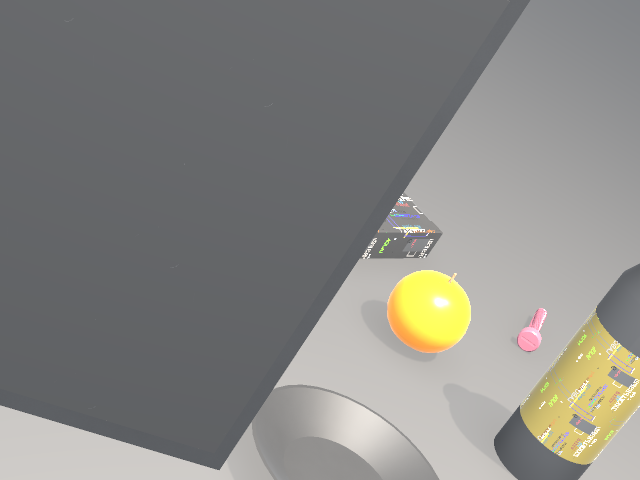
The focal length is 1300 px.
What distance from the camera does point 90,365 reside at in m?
0.69

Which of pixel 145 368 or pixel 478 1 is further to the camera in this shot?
pixel 145 368

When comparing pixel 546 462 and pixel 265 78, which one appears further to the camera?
pixel 546 462

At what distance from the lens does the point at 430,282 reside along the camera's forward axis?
113.4 cm

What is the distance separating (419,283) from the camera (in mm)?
1134

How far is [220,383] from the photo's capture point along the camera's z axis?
0.71 m

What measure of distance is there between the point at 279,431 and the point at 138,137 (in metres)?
0.37

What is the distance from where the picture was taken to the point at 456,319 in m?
1.13

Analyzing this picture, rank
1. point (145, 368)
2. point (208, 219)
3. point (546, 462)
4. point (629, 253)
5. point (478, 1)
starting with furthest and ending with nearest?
point (629, 253)
point (546, 462)
point (145, 368)
point (208, 219)
point (478, 1)

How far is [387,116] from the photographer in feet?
2.09

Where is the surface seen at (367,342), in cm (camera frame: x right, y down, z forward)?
(4.1, 8.9, 112.9)

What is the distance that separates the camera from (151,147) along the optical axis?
62.5 cm

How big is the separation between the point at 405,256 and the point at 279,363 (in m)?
0.60

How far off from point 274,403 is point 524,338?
1.334ft

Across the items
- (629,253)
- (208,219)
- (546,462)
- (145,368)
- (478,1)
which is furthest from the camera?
(629,253)

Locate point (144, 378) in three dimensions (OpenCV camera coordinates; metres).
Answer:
(-0.095, 0.075, 0.703)

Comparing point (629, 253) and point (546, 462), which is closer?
point (546, 462)

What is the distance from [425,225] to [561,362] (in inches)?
11.58

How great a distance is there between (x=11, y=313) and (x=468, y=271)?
76.4cm

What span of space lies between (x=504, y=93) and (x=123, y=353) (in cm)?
135.9

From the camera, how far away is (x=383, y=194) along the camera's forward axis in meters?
0.66

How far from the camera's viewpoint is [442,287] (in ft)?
3.71

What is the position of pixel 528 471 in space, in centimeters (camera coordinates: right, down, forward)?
(17.2, 19.1, 106.8)
